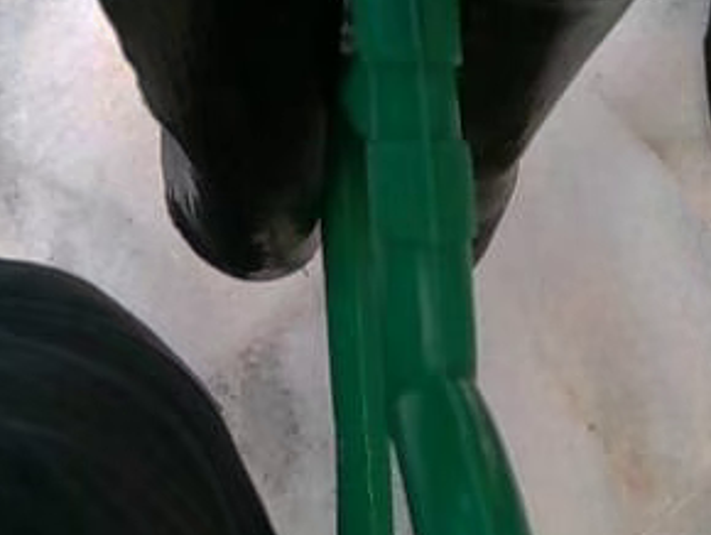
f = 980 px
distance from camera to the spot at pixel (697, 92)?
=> Around 66.5 cm.
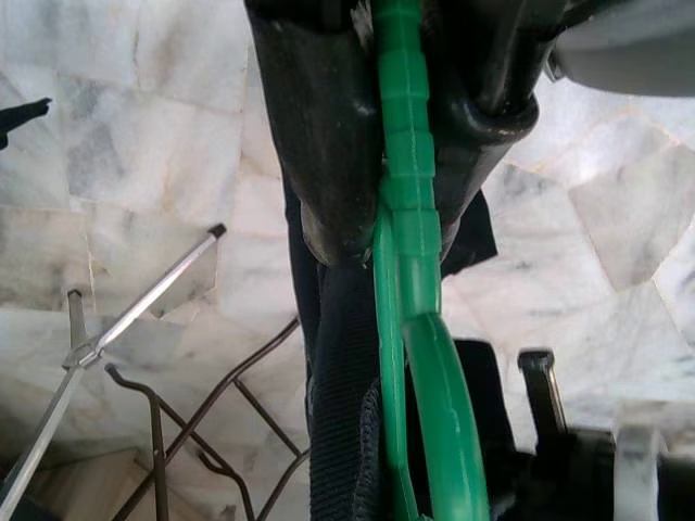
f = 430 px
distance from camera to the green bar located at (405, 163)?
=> Around 5.7 cm.
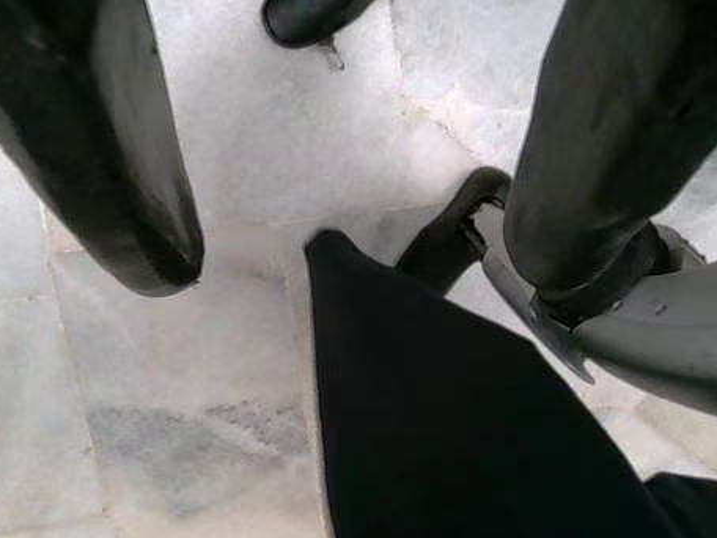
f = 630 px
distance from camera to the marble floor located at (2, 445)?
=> Around 65.0 cm.
